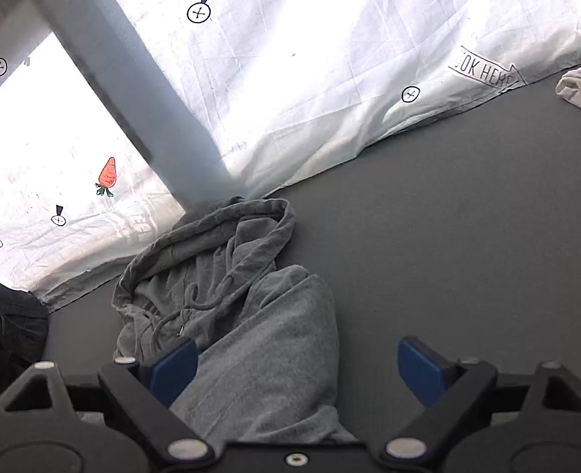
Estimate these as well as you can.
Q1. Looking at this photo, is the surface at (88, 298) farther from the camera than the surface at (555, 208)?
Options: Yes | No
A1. Yes

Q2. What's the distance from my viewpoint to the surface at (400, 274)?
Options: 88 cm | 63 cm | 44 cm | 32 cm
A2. 32 cm

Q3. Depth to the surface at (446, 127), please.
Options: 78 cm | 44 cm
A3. 44 cm

